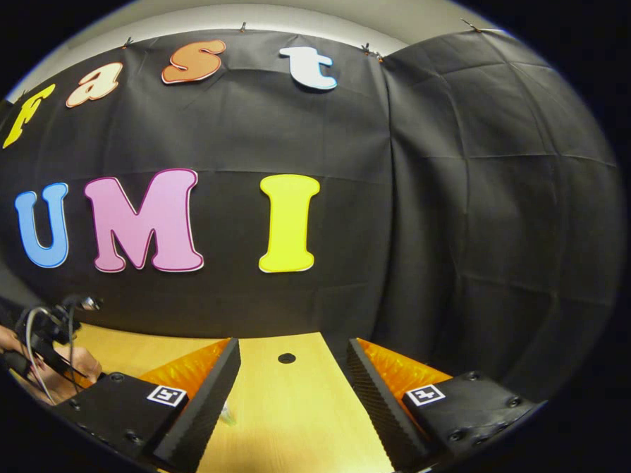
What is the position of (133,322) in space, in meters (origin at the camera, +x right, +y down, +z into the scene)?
(-0.592, 0.325, 0.504)

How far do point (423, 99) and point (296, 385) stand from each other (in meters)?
1.039

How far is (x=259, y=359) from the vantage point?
1.768ft

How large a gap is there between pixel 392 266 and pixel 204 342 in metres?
0.680

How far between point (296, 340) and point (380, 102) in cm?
96.5

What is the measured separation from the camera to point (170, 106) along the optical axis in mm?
417

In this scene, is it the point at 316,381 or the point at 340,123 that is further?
the point at 340,123

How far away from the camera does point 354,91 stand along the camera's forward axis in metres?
0.600

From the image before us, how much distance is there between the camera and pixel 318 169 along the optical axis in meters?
0.594

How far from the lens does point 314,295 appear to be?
2.161ft

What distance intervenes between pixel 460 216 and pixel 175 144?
31.12 inches

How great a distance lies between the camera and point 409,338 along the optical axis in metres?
0.639

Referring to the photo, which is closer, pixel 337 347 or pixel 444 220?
pixel 444 220

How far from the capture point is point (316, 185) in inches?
23.44

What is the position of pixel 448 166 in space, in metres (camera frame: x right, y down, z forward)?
(0.391, -0.229, 0.541)

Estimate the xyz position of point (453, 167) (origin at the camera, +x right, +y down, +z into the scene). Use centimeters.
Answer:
(40.4, -22.4, 52.8)

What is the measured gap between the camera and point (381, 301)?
2.432 ft

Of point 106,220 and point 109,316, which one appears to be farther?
point 109,316

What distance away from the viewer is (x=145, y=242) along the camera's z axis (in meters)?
0.451

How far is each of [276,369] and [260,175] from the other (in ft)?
1.940

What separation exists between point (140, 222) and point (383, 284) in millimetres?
775
